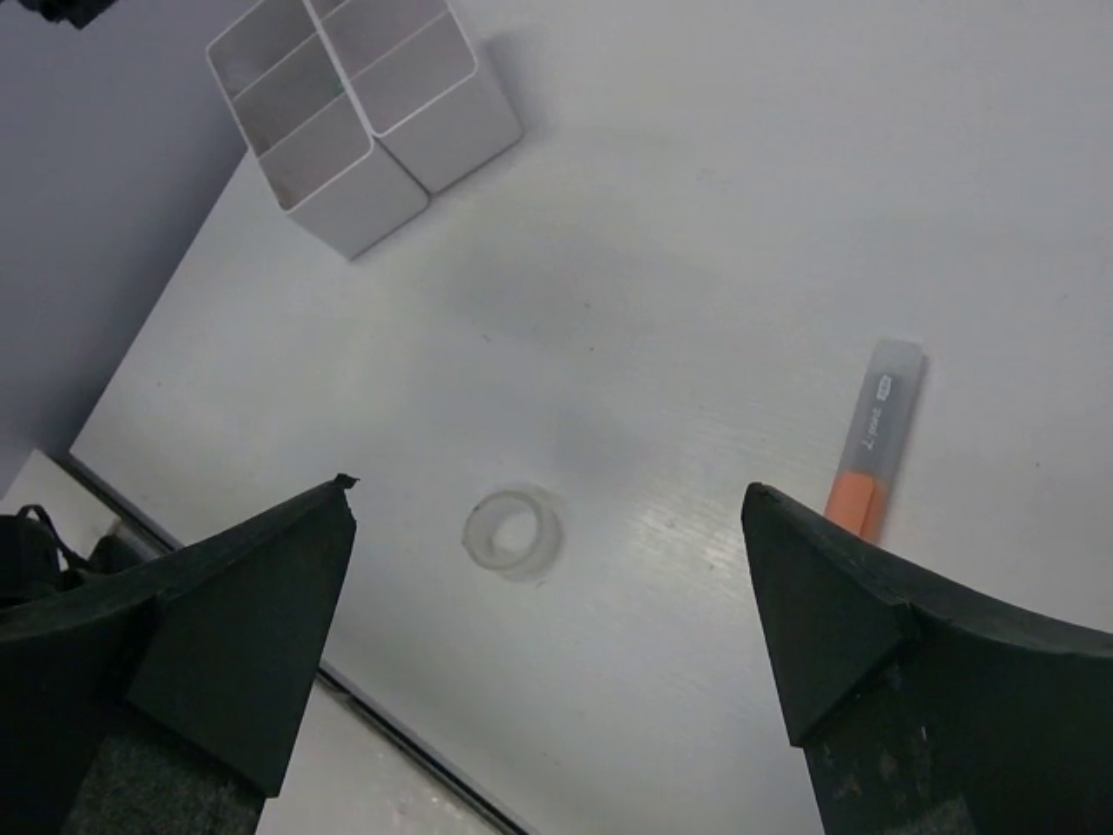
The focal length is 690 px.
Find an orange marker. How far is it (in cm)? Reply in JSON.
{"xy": [882, 413], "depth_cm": 32.7}
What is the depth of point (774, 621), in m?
0.126
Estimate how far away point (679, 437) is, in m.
0.383
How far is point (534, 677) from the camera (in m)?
0.370
